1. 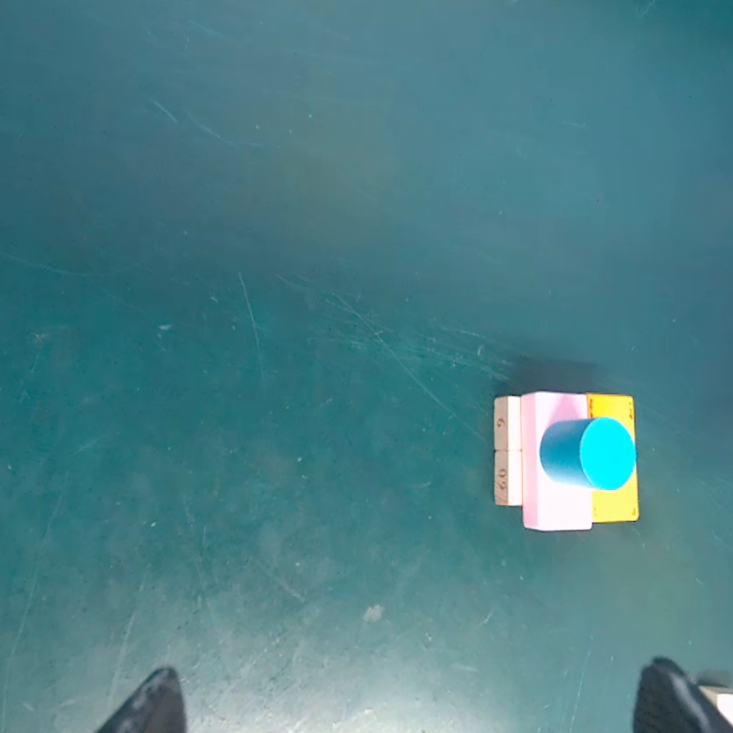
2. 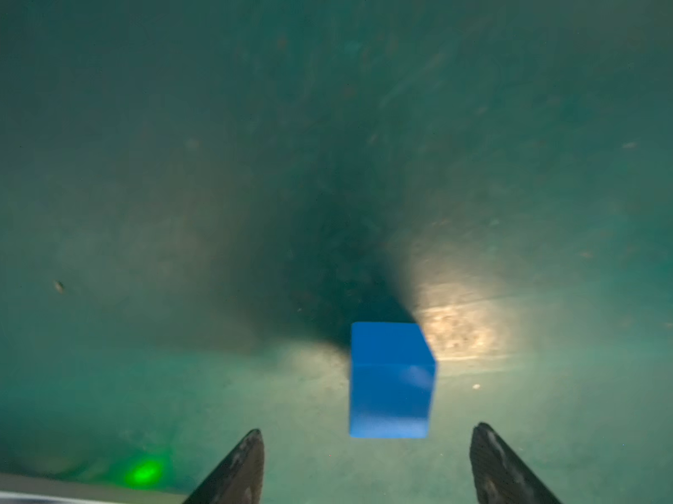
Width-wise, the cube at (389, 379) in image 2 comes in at 1.1 in.
